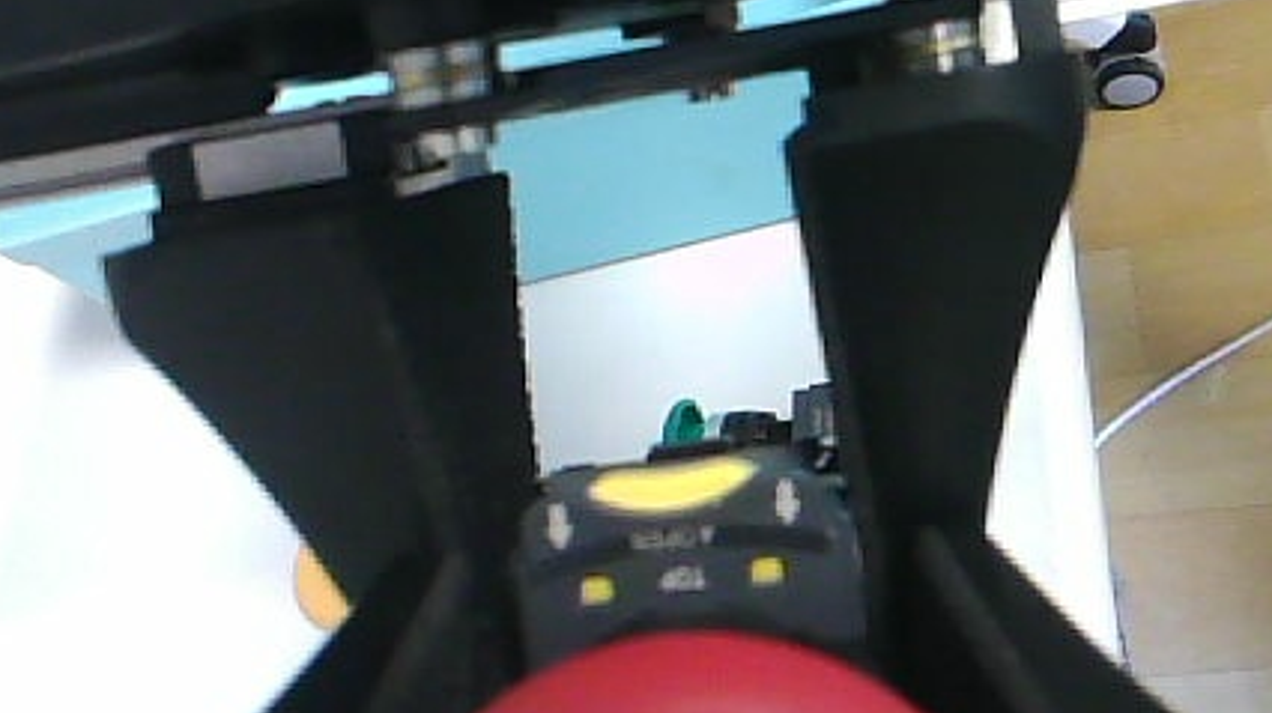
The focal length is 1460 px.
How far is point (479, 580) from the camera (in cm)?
12.3
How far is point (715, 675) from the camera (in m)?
0.088
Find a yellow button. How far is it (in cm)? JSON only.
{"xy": [673, 487], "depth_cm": 11.4}
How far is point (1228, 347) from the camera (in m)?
1.155
